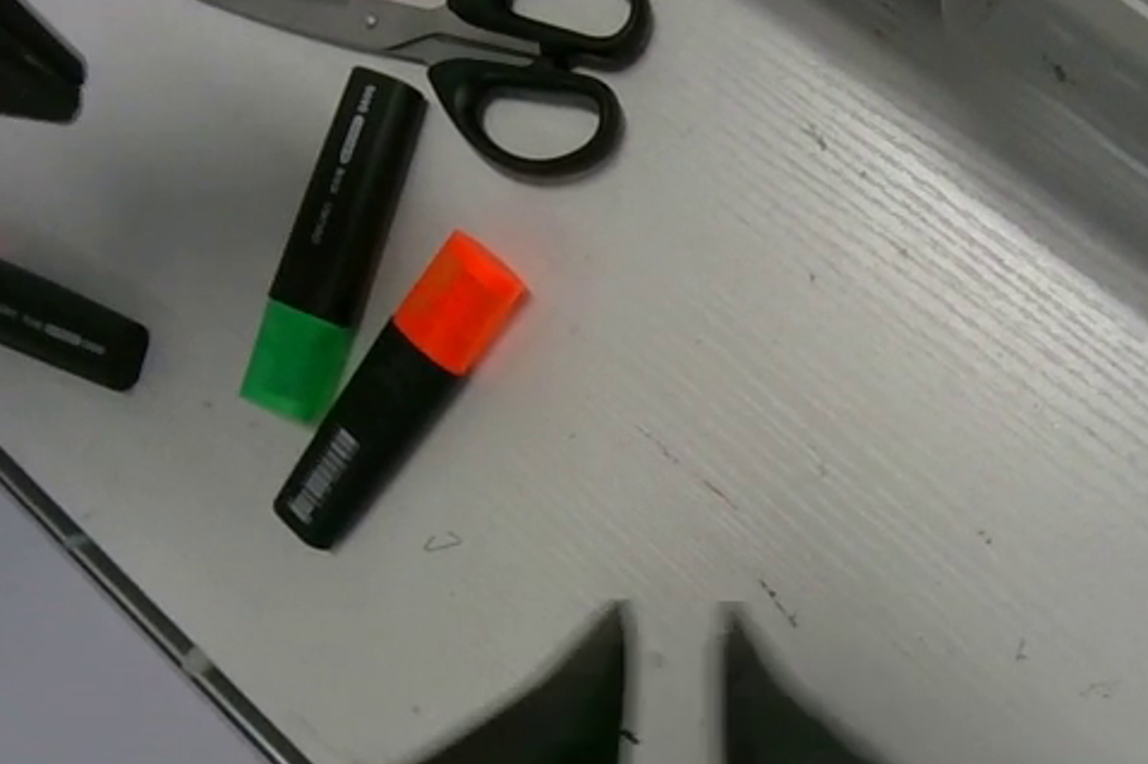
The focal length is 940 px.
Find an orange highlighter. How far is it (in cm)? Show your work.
Position in the image: (423, 355)
Opposite edges: (296, 533), (495, 257)
Size in the image = √((495 - 296)² + (533 - 257)²) = 340 px
True size ≈ 10.5 cm
Depth = focal length × true size / size in the image = 940 × 10.5 / 340 = 29.0 cm
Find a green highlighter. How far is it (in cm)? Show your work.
Position in the image: (334, 252)
Opposite edges: (280, 412), (389, 77)
Size in the image = √((389 - 280)² + (412 - 77)²) = 352 px
True size ≈ 10.4 cm
Depth = focal length × true size / size in the image = 940 × 10.4 / 352 = 27.8 cm
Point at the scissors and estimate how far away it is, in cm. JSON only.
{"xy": [487, 51], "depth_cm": 26.9}
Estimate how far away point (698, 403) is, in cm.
26.4
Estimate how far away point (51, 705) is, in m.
0.330
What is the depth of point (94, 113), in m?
0.311
